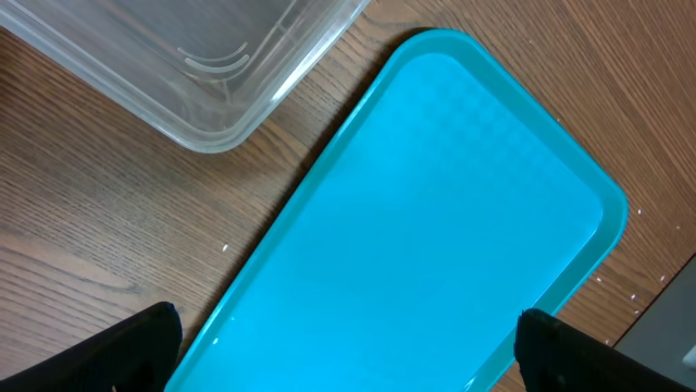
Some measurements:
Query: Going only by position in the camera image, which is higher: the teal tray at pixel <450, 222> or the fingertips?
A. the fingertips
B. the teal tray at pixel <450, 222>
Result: B
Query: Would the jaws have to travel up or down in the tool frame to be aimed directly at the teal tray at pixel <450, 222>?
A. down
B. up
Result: A
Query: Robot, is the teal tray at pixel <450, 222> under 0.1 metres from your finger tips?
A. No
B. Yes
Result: A
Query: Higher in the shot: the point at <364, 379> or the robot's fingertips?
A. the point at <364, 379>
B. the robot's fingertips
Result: B
